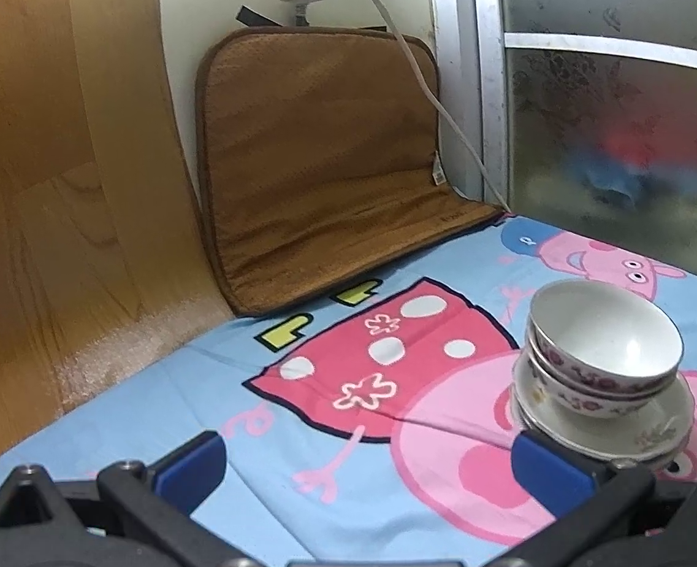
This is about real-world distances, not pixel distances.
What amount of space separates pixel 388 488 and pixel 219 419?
5.60 inches

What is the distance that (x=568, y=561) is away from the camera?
5.5 cm

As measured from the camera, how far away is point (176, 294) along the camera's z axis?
465mm

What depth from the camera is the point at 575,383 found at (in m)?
0.204

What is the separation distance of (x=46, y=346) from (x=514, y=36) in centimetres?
71.9

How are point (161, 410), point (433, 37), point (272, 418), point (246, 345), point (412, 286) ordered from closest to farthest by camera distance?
point (272, 418) < point (161, 410) < point (246, 345) < point (412, 286) < point (433, 37)

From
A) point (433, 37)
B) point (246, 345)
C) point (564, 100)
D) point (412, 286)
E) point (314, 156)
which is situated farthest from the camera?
point (433, 37)

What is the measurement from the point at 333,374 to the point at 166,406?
14.0cm

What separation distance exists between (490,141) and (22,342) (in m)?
0.693

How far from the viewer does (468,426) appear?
271mm

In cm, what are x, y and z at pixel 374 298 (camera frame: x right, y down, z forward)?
(2.5, 1.4, 43.8)

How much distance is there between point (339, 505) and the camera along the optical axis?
0.234 meters

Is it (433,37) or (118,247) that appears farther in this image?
(433,37)

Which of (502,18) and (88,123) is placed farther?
(502,18)

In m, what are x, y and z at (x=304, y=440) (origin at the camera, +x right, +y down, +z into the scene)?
(-0.029, 0.101, 0.285)

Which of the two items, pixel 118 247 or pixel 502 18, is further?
pixel 502 18

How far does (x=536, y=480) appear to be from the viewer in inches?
4.54

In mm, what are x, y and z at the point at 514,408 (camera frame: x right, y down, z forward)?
(101, 75, 260)

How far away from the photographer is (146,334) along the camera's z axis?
43.4cm

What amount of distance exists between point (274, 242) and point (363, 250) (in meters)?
0.102

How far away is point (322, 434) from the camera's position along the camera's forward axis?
0.287 m

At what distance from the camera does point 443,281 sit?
0.441 m

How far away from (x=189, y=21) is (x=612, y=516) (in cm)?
49.4
